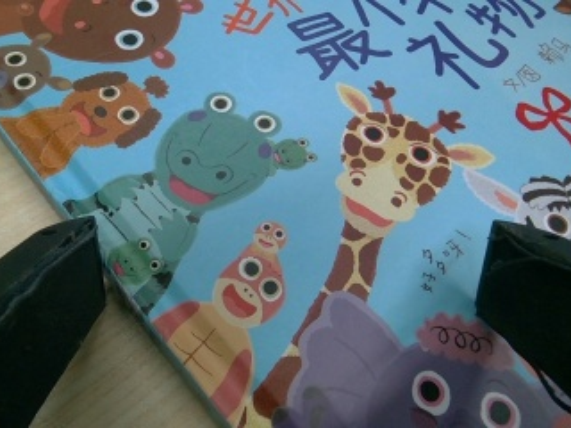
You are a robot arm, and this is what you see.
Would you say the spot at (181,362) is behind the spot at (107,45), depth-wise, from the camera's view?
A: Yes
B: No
B
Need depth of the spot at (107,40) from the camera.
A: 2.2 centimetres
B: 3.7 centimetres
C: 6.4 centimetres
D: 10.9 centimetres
D
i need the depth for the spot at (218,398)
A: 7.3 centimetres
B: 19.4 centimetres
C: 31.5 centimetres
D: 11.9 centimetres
A
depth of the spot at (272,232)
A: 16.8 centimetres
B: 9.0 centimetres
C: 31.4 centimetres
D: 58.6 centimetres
B
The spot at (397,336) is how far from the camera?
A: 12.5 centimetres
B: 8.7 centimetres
B
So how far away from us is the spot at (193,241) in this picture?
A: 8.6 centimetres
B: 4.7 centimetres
A
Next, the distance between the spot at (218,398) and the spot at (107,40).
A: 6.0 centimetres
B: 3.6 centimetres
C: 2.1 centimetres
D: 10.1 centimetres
D
